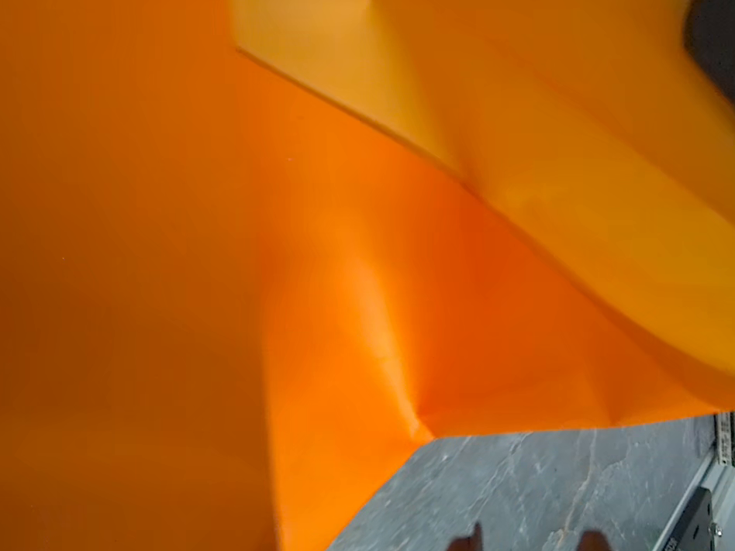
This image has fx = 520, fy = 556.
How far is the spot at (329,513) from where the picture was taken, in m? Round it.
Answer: It's about 0.17 meters away.
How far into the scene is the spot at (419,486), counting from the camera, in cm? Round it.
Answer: 20 centimeters, roughly.
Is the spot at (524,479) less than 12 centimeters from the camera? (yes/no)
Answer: No
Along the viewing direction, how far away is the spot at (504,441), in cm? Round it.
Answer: Looks like 23 centimeters.
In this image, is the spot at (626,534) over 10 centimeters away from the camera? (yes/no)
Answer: Yes
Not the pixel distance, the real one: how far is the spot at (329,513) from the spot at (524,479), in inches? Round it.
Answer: About 4 inches, straight-line.
